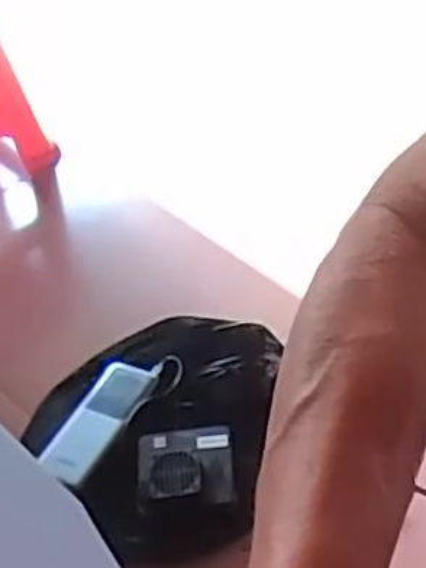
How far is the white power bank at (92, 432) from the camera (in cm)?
77.2
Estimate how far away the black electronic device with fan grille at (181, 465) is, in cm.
72.9
